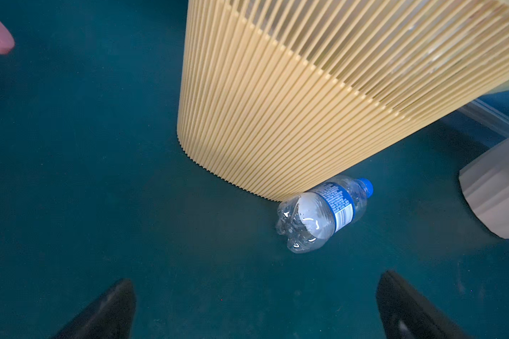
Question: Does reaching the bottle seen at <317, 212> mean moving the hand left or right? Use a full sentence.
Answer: With respect to the fingers, the bottle seen at <317, 212> is located on the right.

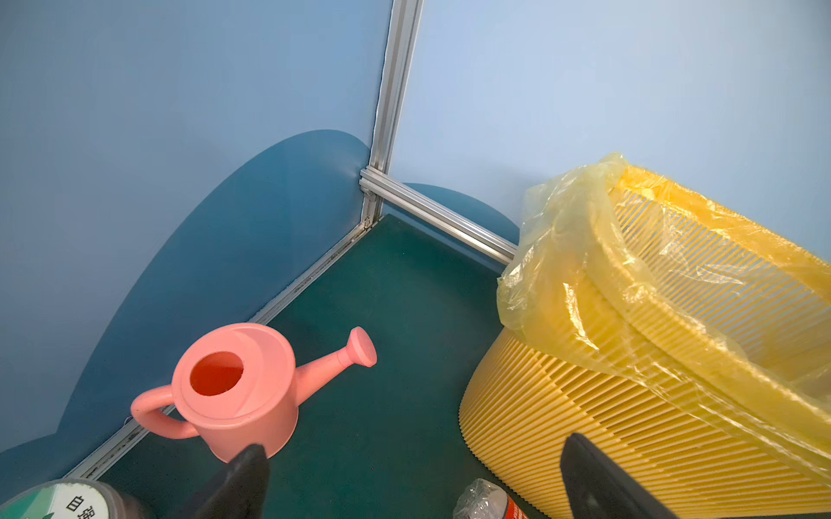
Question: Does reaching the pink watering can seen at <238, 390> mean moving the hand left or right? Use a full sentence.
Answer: With respect to the fingers, the pink watering can seen at <238, 390> is located on the left.

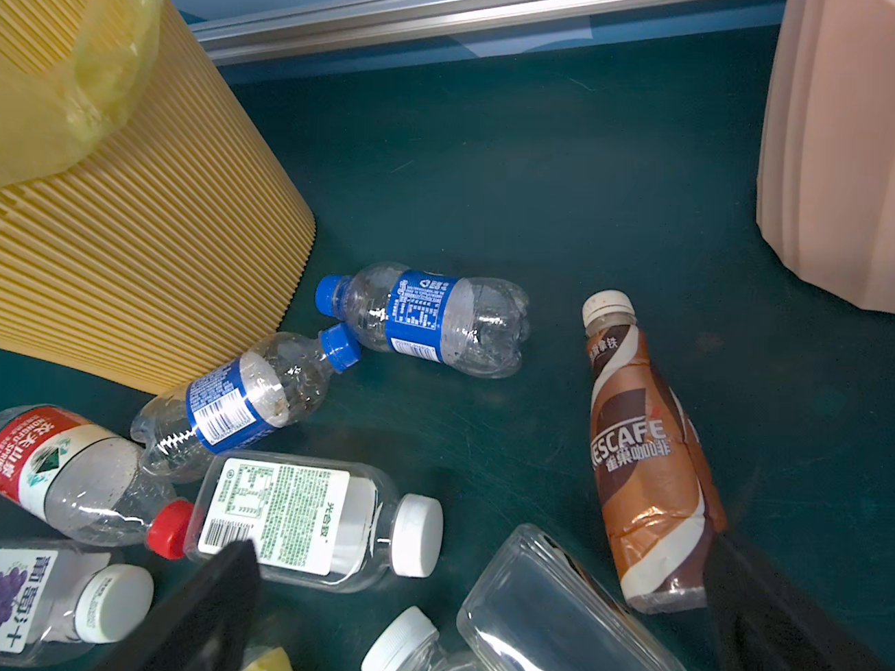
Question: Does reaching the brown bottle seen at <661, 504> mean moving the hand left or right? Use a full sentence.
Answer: With respect to the fingers, the brown bottle seen at <661, 504> is located on the right.

